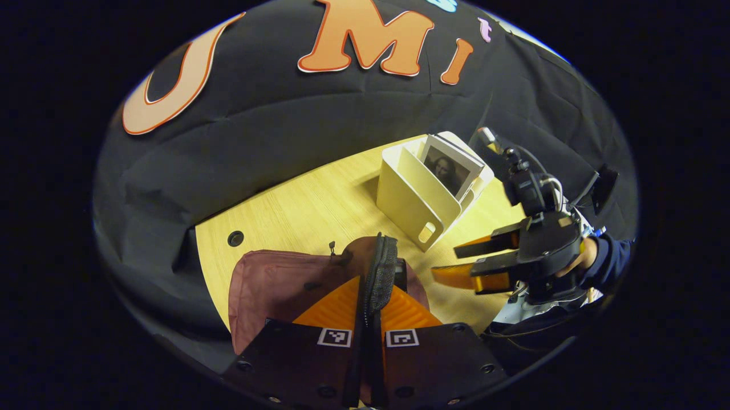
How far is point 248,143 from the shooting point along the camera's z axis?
1.123 feet

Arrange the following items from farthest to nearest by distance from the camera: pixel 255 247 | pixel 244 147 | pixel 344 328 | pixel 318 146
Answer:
pixel 318 146 → pixel 255 247 → pixel 244 147 → pixel 344 328

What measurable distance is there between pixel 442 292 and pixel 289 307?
355 mm

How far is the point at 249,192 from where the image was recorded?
48.9 cm

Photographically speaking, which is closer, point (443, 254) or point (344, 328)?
point (344, 328)

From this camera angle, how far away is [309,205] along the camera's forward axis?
528mm

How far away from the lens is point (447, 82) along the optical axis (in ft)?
1.634

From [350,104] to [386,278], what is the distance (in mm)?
489

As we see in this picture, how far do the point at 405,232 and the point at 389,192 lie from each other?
13.3 centimetres

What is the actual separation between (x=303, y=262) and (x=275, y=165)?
0.326 metres

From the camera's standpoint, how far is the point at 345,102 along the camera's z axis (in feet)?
1.329

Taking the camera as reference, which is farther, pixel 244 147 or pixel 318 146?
pixel 318 146

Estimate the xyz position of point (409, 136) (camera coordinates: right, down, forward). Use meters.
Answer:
(0.209, -0.382, 0.770)

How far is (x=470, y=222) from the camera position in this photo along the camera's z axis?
53.9cm

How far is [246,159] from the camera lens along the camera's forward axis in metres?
0.377

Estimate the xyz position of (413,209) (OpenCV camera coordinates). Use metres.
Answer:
(0.114, 0.003, 0.413)

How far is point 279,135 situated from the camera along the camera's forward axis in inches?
15.07

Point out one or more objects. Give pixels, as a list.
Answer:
- dark blue sleeve (607, 259)
